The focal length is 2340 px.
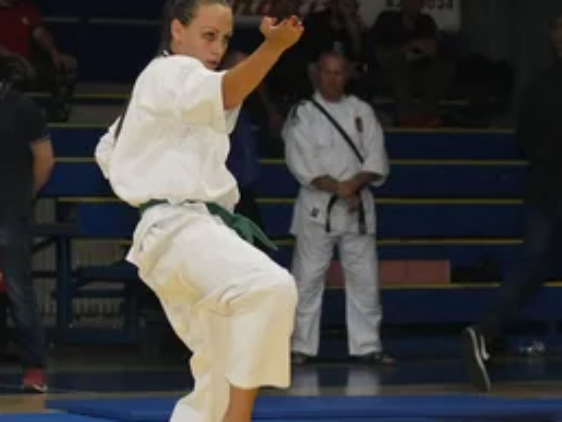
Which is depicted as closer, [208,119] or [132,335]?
[208,119]

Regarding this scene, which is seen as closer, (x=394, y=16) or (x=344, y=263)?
(x=344, y=263)

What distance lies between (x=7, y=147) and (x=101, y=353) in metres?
4.15

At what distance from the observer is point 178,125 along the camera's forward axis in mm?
6760

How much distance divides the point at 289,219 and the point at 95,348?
176 cm

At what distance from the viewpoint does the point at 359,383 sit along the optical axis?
1318cm

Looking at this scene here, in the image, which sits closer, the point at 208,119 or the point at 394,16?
the point at 208,119

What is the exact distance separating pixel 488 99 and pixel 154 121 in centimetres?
1332

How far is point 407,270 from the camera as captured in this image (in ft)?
56.4

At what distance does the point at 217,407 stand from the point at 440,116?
13409 millimetres

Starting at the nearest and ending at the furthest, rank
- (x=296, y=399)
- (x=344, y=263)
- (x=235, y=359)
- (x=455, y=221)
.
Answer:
(x=235, y=359) < (x=296, y=399) < (x=344, y=263) < (x=455, y=221)

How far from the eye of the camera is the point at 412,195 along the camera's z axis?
1839 centimetres

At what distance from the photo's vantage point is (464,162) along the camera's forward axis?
736 inches

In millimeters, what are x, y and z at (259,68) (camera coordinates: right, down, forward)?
(-60, -392, 6451)

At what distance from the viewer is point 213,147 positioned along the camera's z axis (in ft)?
22.4

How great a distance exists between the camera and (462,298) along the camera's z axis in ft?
55.9

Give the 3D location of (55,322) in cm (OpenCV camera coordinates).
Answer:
(-161, 80, 1669)

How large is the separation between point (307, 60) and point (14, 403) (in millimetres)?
7130

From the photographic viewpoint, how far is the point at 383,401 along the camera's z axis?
11.7 meters

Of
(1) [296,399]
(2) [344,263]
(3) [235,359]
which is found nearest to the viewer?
(3) [235,359]

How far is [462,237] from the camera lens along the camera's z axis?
18.3 metres

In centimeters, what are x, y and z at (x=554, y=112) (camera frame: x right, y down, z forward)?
(147, -53, 1263)

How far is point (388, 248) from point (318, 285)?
2471 mm
